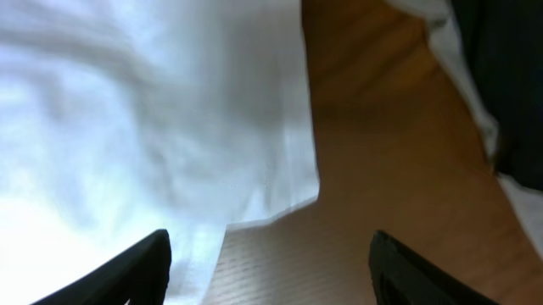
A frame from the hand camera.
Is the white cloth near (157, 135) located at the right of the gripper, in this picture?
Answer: no
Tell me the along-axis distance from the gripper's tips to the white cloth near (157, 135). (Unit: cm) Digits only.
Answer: 9.9
